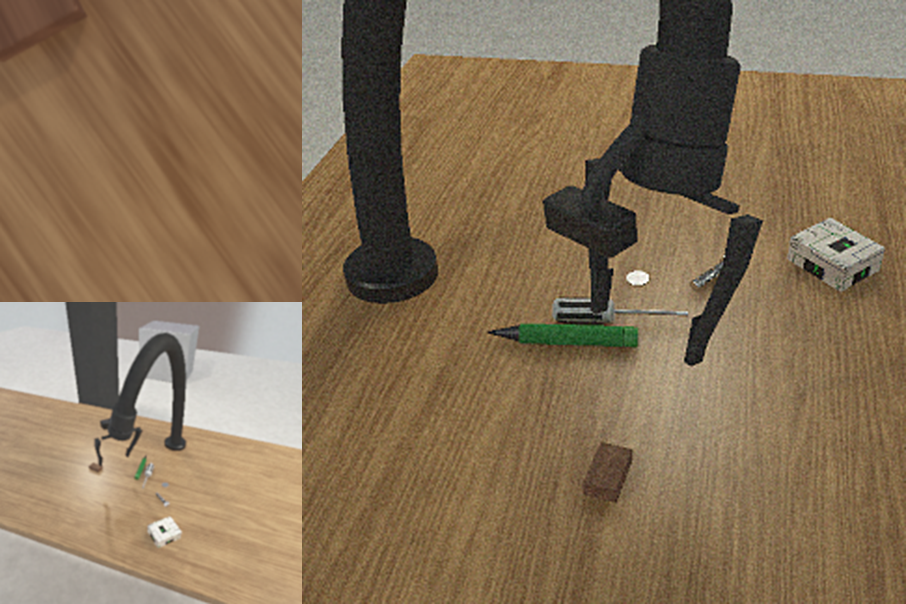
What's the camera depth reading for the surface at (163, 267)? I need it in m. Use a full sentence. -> The surface at (163, 267) appears at a camera distance of 0.176 m.
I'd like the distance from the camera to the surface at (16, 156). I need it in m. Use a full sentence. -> The surface at (16, 156) sits 0.177 m from the camera.
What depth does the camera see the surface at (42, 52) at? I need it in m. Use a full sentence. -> The surface at (42, 52) has a depth from the camera of 0.175 m.
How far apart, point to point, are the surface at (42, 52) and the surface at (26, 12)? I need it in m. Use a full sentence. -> The segment joining the surface at (42, 52) and the surface at (26, 12) has a length of 0.017 m.
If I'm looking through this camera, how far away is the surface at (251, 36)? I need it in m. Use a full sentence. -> Seen from the camera, the surface at (251, 36) lies at a depth of 0.171 m.
